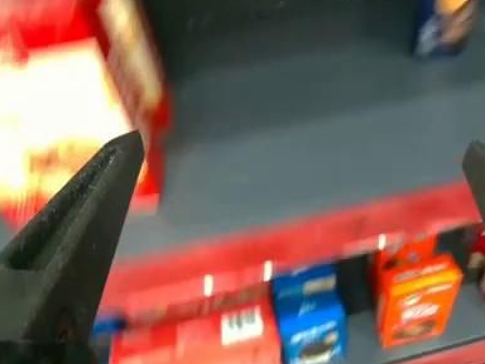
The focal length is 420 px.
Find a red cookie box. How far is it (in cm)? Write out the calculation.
Position in the image: (217, 346)
Edges: (114, 341), (278, 341)
Span in pixels = 278 − 114 = 164 px
Real span ≈ 23.5 cm
Depth = focal length × real span ÷ span in pixels = 420 × 23.5 ÷ 164 = 60.2 cm
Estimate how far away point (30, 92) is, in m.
0.319
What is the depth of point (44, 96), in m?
0.322
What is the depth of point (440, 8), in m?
0.442
